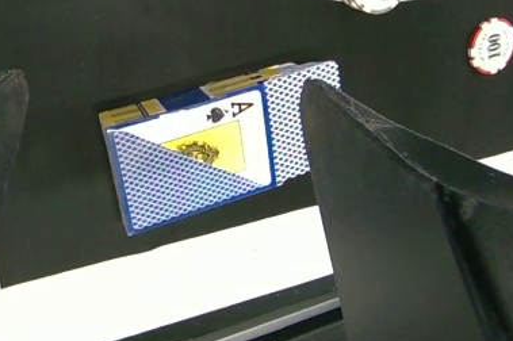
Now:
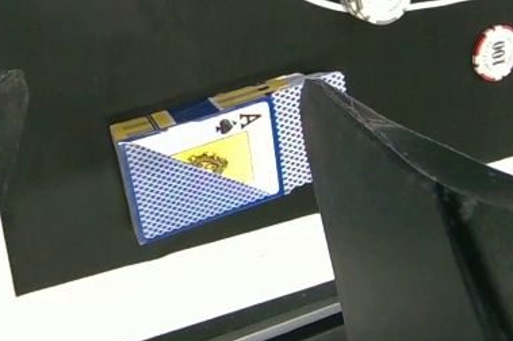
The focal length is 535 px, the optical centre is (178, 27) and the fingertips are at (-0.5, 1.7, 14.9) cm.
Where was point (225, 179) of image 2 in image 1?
[216, 170]
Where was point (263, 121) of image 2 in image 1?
[255, 110]
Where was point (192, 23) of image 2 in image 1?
[184, 9]
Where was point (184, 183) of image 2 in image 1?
[174, 172]
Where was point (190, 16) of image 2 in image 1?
[181, 2]
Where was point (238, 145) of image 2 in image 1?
[230, 134]
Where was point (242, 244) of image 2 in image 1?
[235, 237]
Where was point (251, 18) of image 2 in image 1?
[243, 5]
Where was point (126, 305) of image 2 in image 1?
[115, 298]
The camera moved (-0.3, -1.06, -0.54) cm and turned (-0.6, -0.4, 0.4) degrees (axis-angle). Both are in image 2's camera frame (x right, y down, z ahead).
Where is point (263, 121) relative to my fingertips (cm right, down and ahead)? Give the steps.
In image 1: (255, 110)
Lens distortion: small
With the camera's turn undone = (255, 110) rotated by (0.6, 0.4, -0.4) degrees = (259, 104)
Parallax in y = 104 − 121 = -17 px
Pixels from centre = 104 − 27 = 77 px
Depth = (focal length × move down − pixels from centre × move ahead) ÷ parallax = (535 × (-1.06) − 77 × (-0.54)) ÷ (-17) = (-567.1 − (-41.58)) ÷ (-17) = -525.52 ÷ (-17) = 30.9 cm
Right of the camera = (x − centre x) × depth ÷ focal length = (263 − 178) × 30.9 ÷ 535 = 4.9 cm
Down from the camera = (y − centre y) × depth ÷ focal length = (121 − 27) × 30.9 ÷ 535 = 5.4 cm
From the fingertips = (right, down, depth) − fingertips = (4.9, 5.4, 30.9) − (-0.5, 1.7, 14.9) = (5.4, 3.7, 16.0) cm
Between the fingers? no
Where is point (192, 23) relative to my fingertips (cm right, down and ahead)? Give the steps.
In image 1: (184, 9)
Lens distortion: small
With the camera's turn undone = (184, 9) rotated by (0.6, 0.4, -0.4) degrees = (188, 3)
Parallax in y = 3 − 23 = -20 px
Pixels from centre = 3 − 27 = -24 px
Depth = (focal length × move down − pixels from centre × move ahead) ÷ parallax = (535 × (-1.06) − (-24) × (-0.54)) ÷ (-20) = (-567.1 − 12.96) ÷ (-20) = -580.06 ÷ (-20) = 29.0 cm
Right of the camera = (x − centre x) × depth ÷ focal length = (192 − 178) × 29.0 ÷ 535 = 0.8 cm
Down from the camera = (y − centre y) × depth ÷ focal length = (23 − 27) × 29.0 ÷ 535 = -0.2 cm
From the fingertips = (right, down, depth) − fingertips = (0.8, -0.2, 29.0) − (-0.5, 1.7, 14.9) = (1.3, -1.9, 14.1) cm
Between the fingers? no
